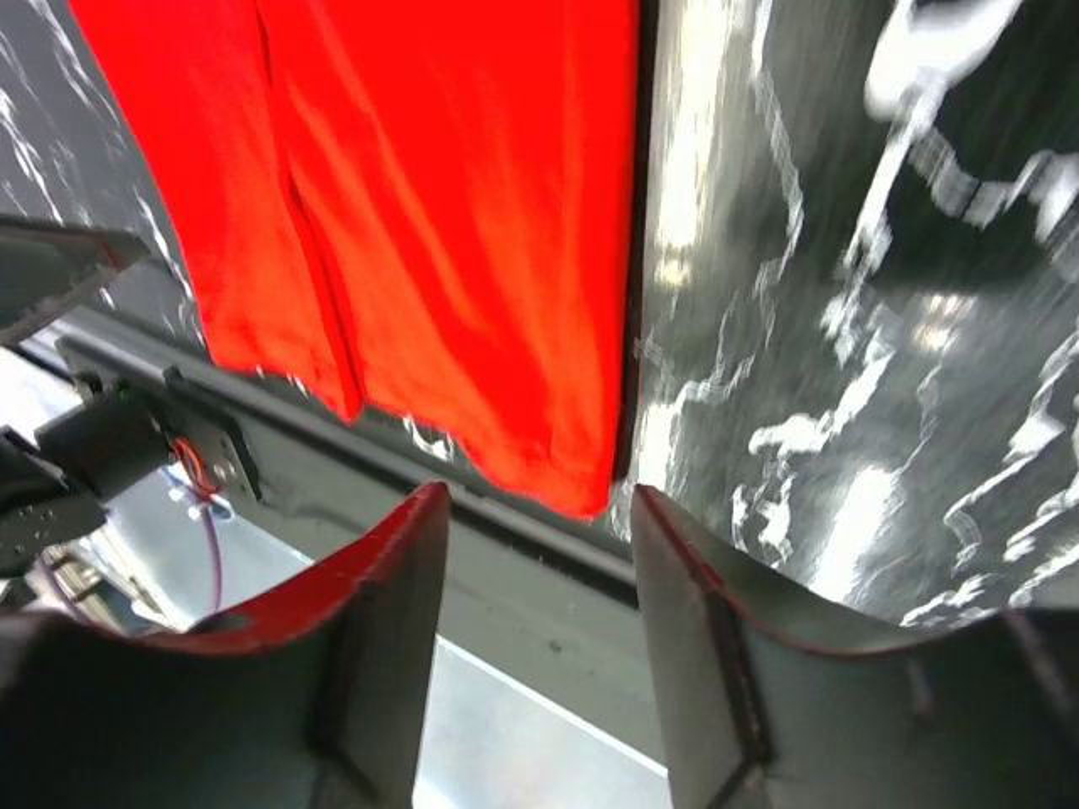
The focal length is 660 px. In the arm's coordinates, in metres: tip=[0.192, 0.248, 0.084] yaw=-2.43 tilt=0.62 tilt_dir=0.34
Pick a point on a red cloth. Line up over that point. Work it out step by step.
Red cloth: at (395, 181)
Spot straight below the gripper: (679, 345)
Gap right in the picture ≈ -0.099 m
Gap up in the picture ≈ 0.035 m
Picture right, in the arm's axes = (cos(yaw), sin(yaw)) = (cos(-2.43), sin(-2.43)) = (-0.757, -0.653)
Picture up, in the arm's axes = (-sin(yaw), cos(yaw)) = (0.653, -0.757)
Move = gap right × picture right + gap up × picture up = -0.099 × (-0.757, -0.653) + 0.035 × (0.653, -0.757) = (0.098, 0.038) m
New position = tip + move = (0.192, 0.248) + (0.098, 0.038) = (0.290, 0.286) m
Distance to move = √(0.098² + 0.038²) = 0.105 m
Lined up to begin with (within 0.02 m)? 0.105 ≥ 0.02, so no
